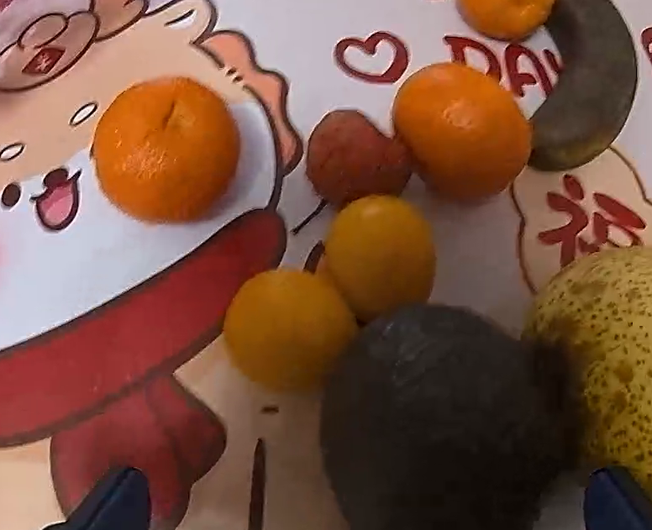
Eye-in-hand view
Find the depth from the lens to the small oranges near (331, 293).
About 135 mm
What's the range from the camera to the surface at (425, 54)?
About 197 mm
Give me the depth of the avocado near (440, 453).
About 97 mm
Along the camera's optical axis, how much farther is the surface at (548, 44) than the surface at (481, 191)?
About 56 mm
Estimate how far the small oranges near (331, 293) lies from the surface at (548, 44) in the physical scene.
About 166 mm
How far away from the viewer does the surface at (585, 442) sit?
About 102 mm
